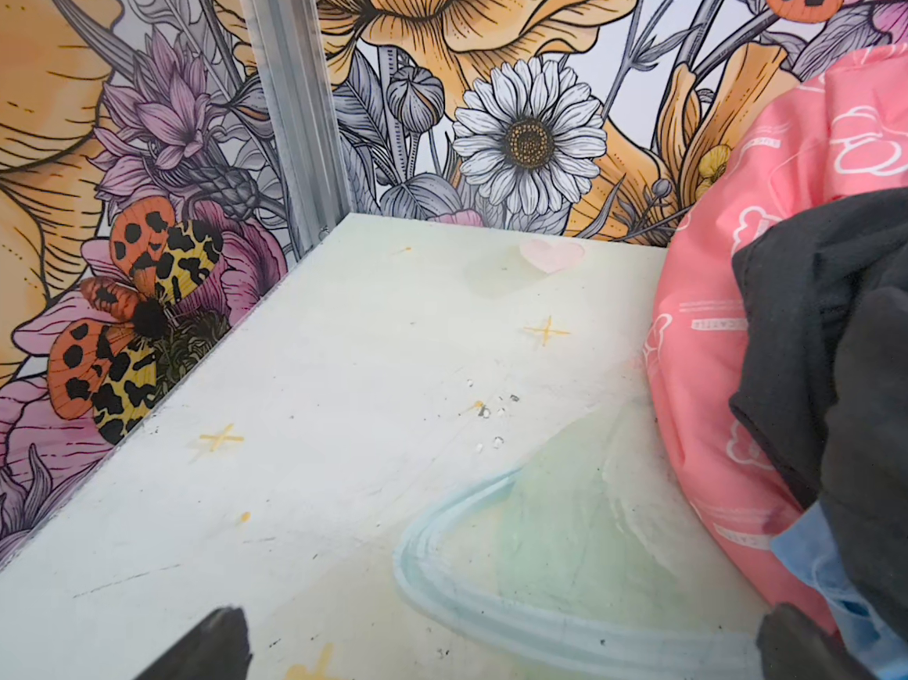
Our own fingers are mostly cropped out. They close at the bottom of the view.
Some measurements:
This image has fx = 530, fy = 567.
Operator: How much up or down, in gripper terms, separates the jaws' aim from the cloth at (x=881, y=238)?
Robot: 3.2 cm up
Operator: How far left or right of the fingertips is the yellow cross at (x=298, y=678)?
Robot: 7.4 cm left
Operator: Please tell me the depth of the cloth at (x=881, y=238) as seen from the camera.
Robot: 19.5 cm
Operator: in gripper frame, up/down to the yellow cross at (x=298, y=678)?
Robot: 10.2 cm down
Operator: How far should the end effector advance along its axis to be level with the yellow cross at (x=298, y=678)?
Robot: 6.0 cm
